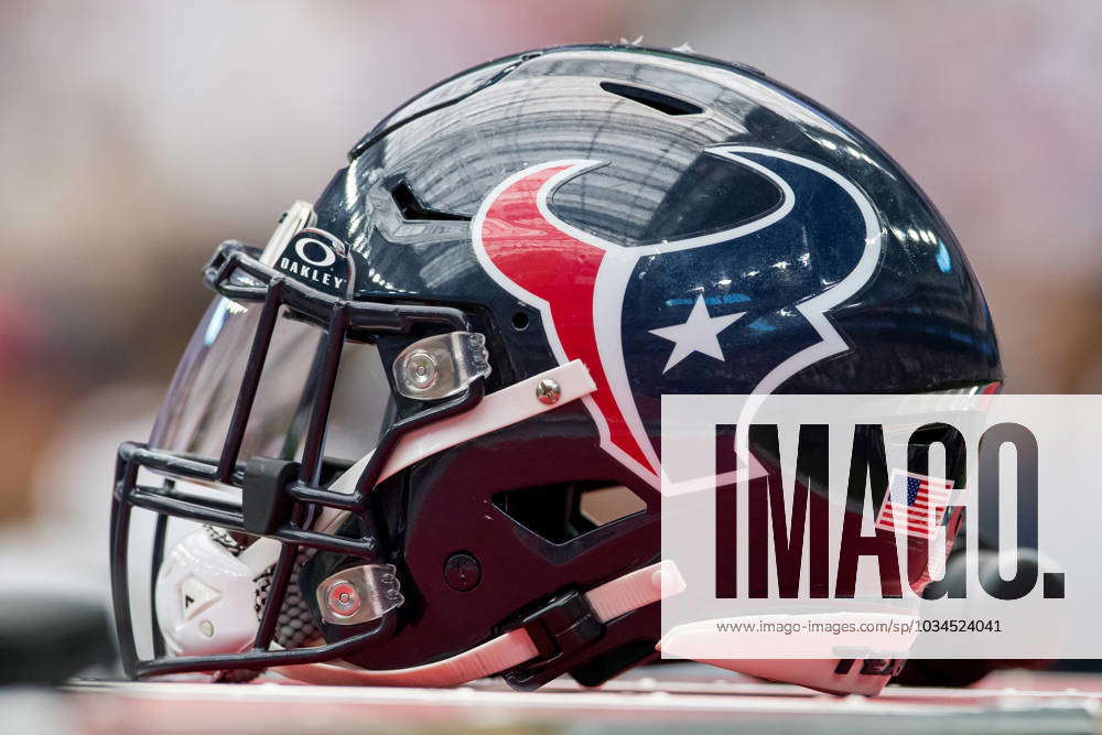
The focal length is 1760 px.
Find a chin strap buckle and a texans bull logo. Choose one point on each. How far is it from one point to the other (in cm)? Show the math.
Chin strap buckle: at (563, 625), depth: about 72.1 cm
Texans bull logo: at (683, 290), depth: about 70.4 cm
Gap in the image plane: about 14.5 cm
Depth gap = 72.1 - 70.4 = 1.7 cm
Distance = sqrt(gap in the image plane^2 + depth gap^2) = sqrt(14.5^2 + 1.7^2) = 14.6 cm
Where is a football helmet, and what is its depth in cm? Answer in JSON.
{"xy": [521, 369], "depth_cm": 71.5}
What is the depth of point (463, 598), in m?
0.731
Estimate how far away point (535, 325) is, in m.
0.712
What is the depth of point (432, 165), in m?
0.746
